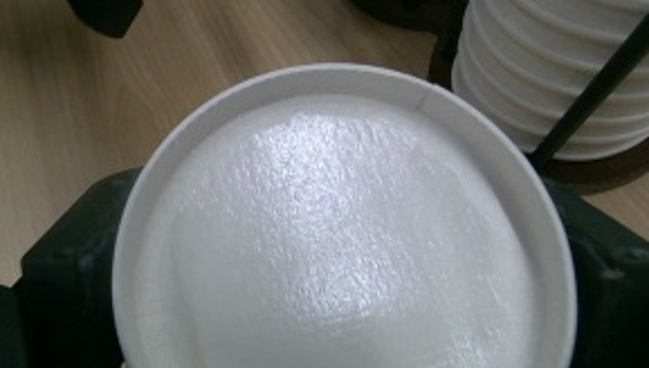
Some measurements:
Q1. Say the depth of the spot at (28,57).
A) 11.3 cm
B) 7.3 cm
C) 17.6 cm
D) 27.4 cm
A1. D)

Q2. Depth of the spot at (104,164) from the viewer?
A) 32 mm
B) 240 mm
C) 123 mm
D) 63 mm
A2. B)

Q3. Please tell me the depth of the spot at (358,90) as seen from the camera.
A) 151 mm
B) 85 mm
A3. B)

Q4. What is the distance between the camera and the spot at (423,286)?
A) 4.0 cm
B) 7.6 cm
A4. B)

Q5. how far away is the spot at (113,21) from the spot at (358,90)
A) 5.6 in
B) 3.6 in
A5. B)

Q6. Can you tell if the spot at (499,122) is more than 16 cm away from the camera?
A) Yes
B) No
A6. A)

